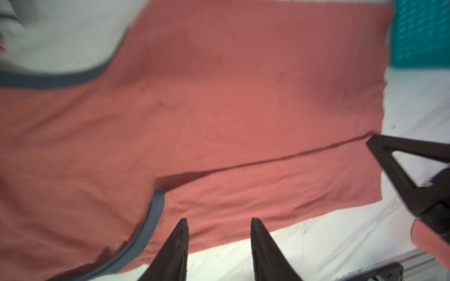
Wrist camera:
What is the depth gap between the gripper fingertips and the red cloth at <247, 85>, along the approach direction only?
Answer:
Roughly 7.7 inches.
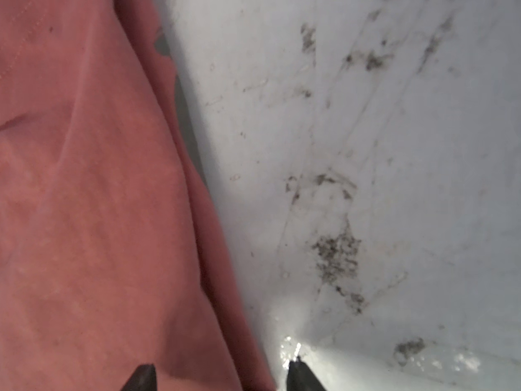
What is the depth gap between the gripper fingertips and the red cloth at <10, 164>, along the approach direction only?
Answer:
Roughly 2.6 inches.
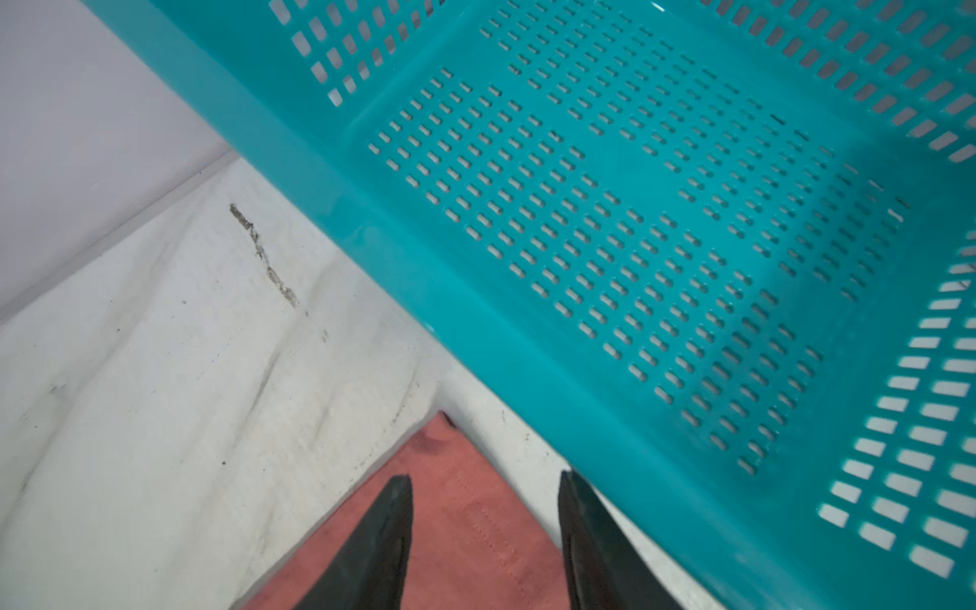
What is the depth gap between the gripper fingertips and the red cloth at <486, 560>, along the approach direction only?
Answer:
Roughly 1.1 inches.
